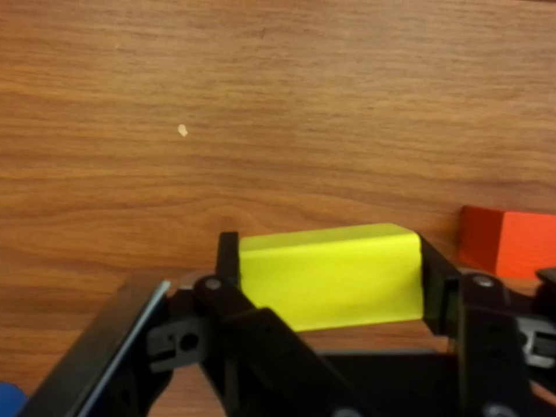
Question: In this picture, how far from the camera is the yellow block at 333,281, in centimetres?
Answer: Estimated at 14.7 cm.

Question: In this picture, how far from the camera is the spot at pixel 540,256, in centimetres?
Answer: Estimated at 20.1 cm.

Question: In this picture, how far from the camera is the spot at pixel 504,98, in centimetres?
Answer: Estimated at 22.8 cm.

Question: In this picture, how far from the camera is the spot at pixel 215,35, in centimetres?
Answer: Estimated at 20.7 cm.

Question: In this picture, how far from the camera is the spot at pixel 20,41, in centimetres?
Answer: Estimated at 19.7 cm.

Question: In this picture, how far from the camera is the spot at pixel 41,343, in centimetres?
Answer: Estimated at 21.3 cm.

